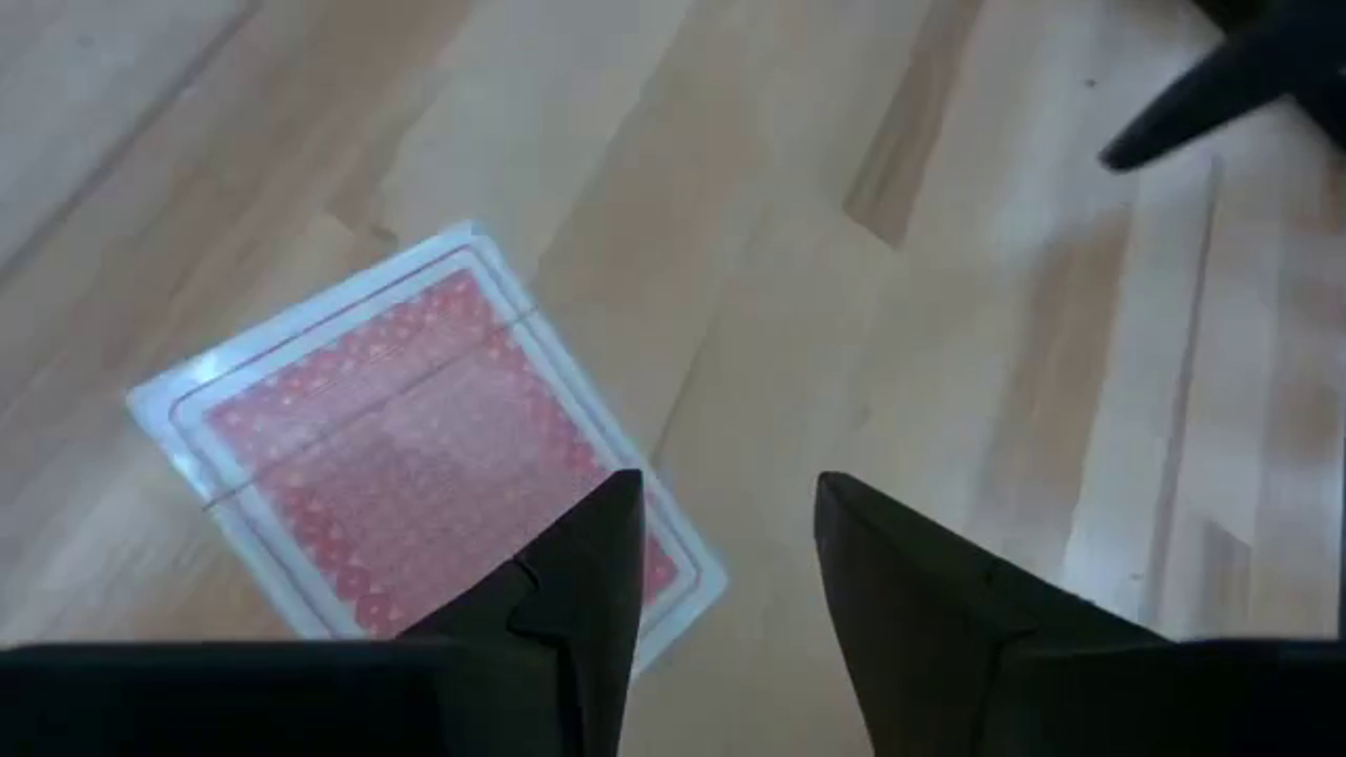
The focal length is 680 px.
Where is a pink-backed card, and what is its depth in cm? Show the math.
Position in the image: (385, 432)
Edge pixels: (277, 607), (590, 386)
Size in pixels = √((590 - 277)² + (607 - 386)²) = 383 px
Actual size ≈ 7.6 cm
Distance from the camera = focal length × actual size / size in pixels = 680 × 7.6 / 383 = 13.5 cm
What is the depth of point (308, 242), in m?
0.141
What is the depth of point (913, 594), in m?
0.072
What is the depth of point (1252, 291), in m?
0.278
